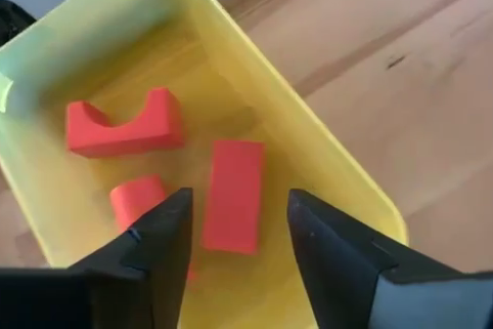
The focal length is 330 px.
### Which of these is nearer to the robot's fingertips: the yellow bin at column 142, row 35 or the red bar at column 235, row 183?
The red bar.

### What's the sideways correction so the jaws line up with the red-orange block at column 96, row 139?
Left by 3.1 inches.

### What's the remaining forward stroke to the red-orange block at column 96, row 139?
3.3 inches.

